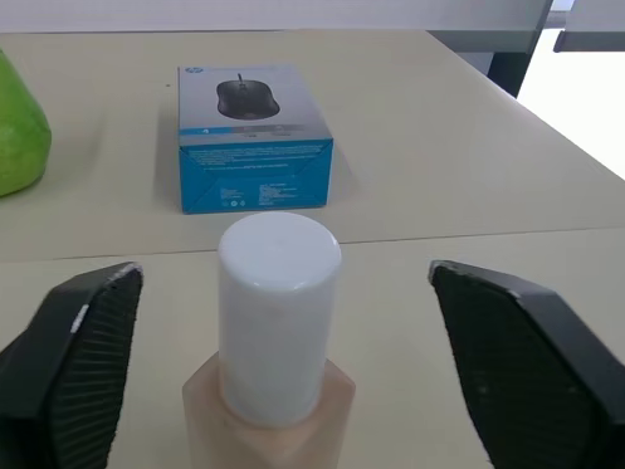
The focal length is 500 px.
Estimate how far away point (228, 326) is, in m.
0.102
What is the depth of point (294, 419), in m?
0.113
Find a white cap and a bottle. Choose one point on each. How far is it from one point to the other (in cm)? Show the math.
White cap: pixel (278, 257), depth ≈ 9.5 cm
Bottle: pixel (267, 404), depth ≈ 10.9 cm
Difference in the image plane ≈ 3.3 cm
Depth difference = 10.9 − 9.5 = 1.4 cm
Total distance = √(difference in the image plane² + depth difference²) = √(3.3² + 1.4²) = 3.6 cm
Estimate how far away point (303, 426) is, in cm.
11.5
